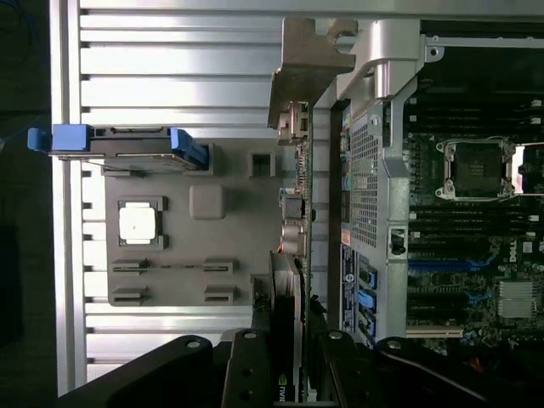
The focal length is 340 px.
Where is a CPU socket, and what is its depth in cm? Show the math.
Position in the image: (477, 165)
Edge pixels: (444, 169), (512, 169)
Size in pixels = 512 - 444 = 68 px
Real size ~ 8.2 cm
Depth = focal length * real size / size in pixels = 340 * 8.2 / 68 = 41.0 cm
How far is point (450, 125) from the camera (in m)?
0.401
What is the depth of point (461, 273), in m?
0.410
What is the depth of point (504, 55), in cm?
27.0
